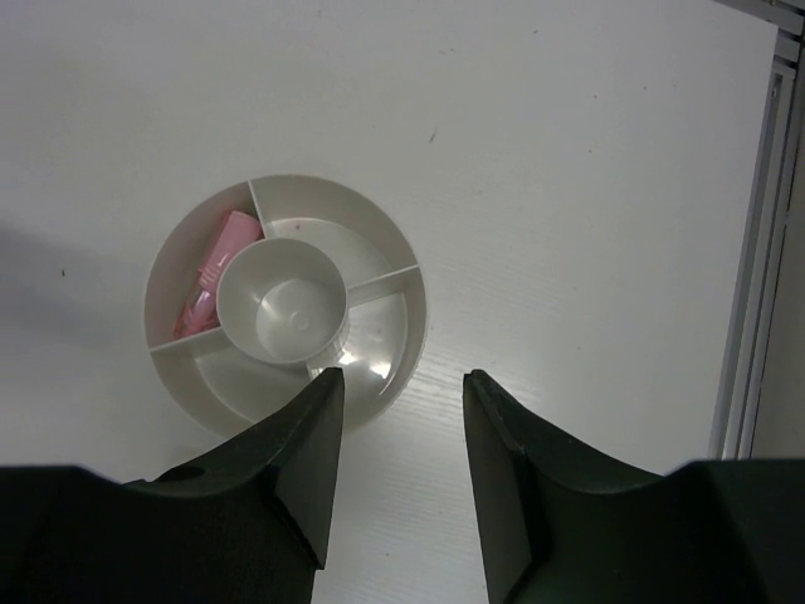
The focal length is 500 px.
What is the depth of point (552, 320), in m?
0.375
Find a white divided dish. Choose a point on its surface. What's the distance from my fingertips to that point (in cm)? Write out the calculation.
Where the fingertips would meet: at (402, 380), depth ≈ 14.9 cm
White divided dish: at (325, 292), depth ≈ 25.0 cm
Forward = object depth - fingertip depth = 25.0 - 14.9 = 10.1 cm
Right of the fingertips ≈ -4.1 cm
Down from the fingertips ≈ -2.9 cm
Straight-line distance = √(forward² + right² + down²) = √(10.1² + (-4.1)² + (-2.9)²) = 11.3 cm
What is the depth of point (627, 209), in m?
0.397
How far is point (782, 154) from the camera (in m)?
0.438
